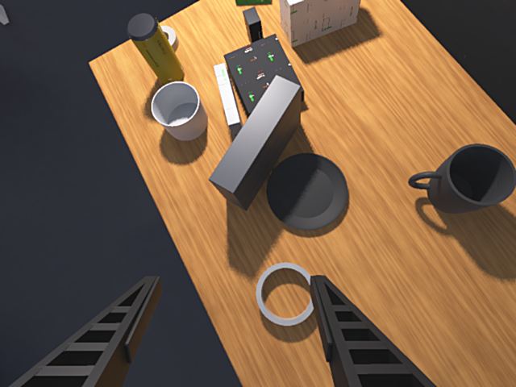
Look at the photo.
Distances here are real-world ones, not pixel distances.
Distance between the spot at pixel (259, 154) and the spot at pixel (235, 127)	3.7 in
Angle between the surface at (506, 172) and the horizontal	90 degrees
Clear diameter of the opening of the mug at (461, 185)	3.1 in
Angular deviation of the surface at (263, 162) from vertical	0 degrees
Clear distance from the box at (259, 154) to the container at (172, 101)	4.2 in
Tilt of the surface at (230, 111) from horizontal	0 degrees
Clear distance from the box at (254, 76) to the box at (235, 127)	0.2 in
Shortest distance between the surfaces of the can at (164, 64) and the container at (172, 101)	1.6 in
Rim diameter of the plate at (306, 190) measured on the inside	5.1 in
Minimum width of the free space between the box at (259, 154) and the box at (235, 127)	0.9 in
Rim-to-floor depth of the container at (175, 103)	2.5 in
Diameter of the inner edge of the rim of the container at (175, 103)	3.2 in
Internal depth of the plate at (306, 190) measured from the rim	0.3 in
